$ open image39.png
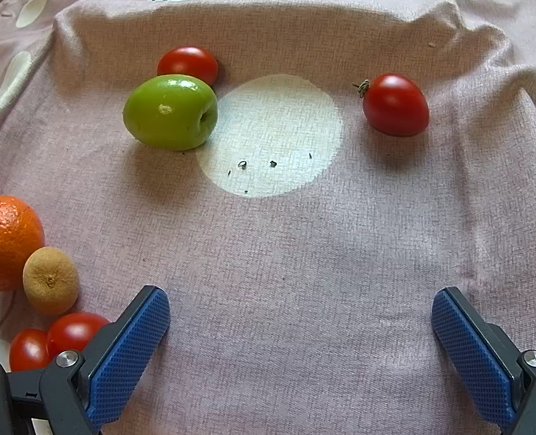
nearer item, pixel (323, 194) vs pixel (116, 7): pixel (323, 194)
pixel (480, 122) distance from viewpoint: 11.5 cm
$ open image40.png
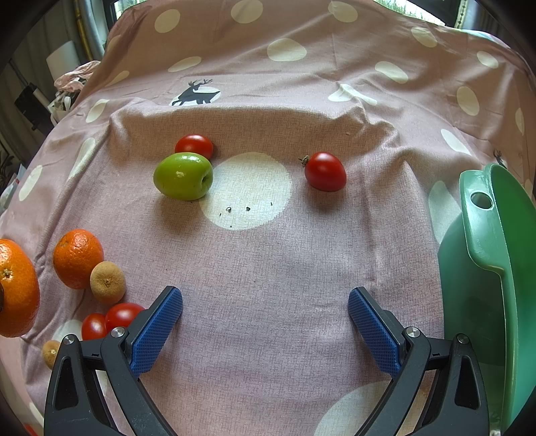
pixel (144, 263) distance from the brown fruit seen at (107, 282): 3.0 cm
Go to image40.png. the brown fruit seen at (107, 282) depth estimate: 9.4 cm
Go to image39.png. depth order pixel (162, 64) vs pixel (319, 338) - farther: pixel (162, 64)
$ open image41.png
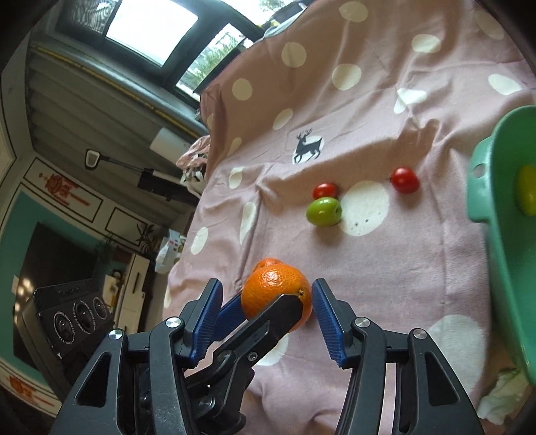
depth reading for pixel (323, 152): 30.0 cm
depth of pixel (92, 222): 171.5 cm
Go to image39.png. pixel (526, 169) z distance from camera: 9.8 cm
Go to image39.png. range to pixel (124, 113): 13.3 cm
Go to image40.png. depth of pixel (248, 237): 12.9 cm
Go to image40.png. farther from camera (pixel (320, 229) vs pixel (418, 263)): pixel (320, 229)
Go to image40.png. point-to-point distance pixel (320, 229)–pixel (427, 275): 7.4 cm
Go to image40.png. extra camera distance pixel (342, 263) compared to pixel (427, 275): 3.3 cm
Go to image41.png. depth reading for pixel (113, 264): 175.4 cm
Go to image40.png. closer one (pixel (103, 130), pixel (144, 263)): pixel (144, 263)
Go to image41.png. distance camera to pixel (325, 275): 21.5 cm
